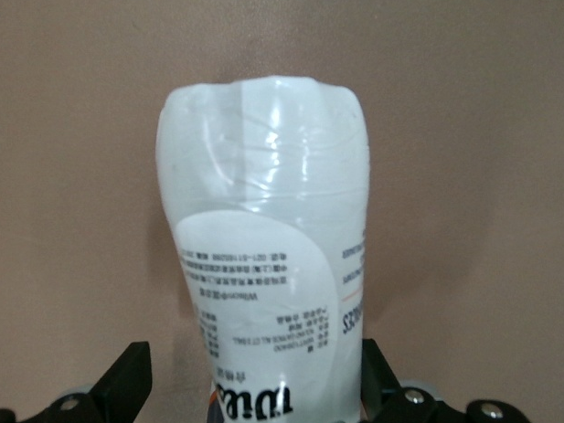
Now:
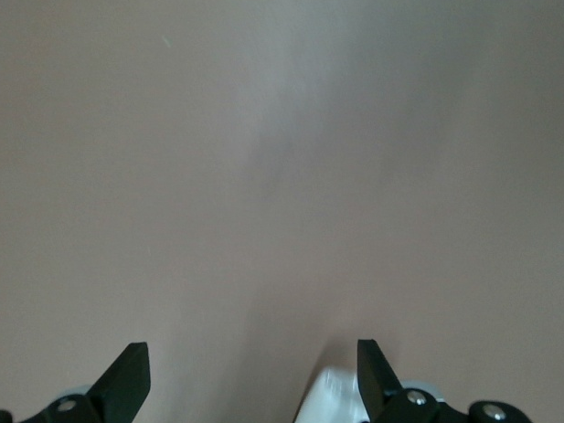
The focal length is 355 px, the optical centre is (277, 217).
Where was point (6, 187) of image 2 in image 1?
out of view
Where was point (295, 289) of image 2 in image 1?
out of view
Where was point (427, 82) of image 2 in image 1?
out of view
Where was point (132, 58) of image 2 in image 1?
out of view
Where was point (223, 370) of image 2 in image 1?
[86, 176]
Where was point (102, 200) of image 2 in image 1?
out of view
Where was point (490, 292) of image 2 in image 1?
out of view
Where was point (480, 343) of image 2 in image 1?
out of view
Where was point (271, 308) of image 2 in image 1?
[130, 29]
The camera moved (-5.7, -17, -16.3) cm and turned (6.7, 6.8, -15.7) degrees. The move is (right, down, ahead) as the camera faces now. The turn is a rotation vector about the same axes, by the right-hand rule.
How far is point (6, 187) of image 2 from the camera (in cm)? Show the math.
Match in image 1: out of view, so can't triangulate
Estimated depth: about 31.6 cm
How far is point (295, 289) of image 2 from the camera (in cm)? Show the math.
Match in image 1: out of view, so can't triangulate
Estimated depth: about 32.8 cm
